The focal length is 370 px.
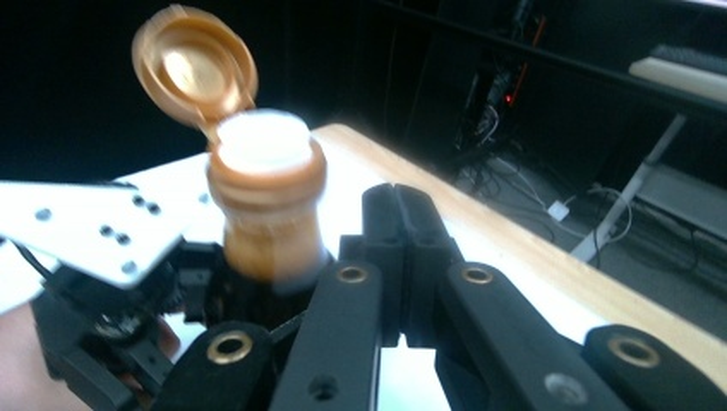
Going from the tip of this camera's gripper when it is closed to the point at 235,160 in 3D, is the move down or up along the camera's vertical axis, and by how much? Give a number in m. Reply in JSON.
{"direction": "up", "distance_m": 0.021}

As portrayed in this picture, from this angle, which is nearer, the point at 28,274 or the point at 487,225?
the point at 28,274

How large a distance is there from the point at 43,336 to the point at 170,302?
0.167 feet

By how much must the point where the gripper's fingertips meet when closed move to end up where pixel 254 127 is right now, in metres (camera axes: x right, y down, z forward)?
(-0.047, -0.034, 0.019)

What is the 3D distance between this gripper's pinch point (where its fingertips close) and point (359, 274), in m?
0.041

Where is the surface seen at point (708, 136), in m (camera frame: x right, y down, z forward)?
(1.140, -0.227, 1.220)

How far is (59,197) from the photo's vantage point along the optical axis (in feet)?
0.431

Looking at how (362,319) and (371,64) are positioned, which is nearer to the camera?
(362,319)

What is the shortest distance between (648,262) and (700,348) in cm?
141.8

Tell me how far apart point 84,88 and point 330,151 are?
618mm

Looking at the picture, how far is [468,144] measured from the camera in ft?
6.123

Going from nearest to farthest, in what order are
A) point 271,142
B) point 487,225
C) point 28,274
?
point 271,142 → point 28,274 → point 487,225

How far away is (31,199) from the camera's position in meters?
0.128

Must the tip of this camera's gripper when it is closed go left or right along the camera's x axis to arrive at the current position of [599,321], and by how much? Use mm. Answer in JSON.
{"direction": "right", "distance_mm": 233}

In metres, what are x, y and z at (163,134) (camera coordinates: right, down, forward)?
(-0.534, -0.190, 0.995)

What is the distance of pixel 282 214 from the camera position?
0.413ft

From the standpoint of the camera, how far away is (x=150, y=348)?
0.542 feet

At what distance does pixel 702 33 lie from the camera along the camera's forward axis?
4.117ft

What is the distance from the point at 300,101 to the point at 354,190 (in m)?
0.923

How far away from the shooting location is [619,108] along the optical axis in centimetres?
141.6

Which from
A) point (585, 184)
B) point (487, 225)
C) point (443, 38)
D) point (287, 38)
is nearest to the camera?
point (487, 225)

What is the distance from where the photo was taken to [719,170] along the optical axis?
1.236 m

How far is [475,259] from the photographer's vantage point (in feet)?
1.412

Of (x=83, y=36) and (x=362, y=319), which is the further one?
(x=83, y=36)

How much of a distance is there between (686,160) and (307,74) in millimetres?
1353

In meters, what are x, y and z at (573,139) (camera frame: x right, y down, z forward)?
(0.926, -0.289, 1.630)

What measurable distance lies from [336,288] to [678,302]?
5.856ft
